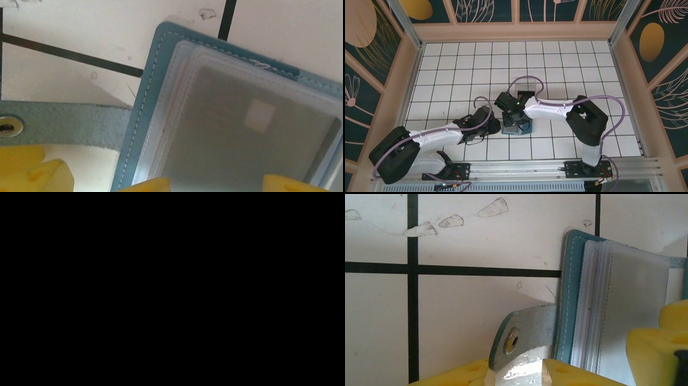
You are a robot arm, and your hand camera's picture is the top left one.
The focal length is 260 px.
(1) Is the gripper pointing at the pale card at x=263, y=144 tightly enough, meaning within 1 cm?
Solution: No.
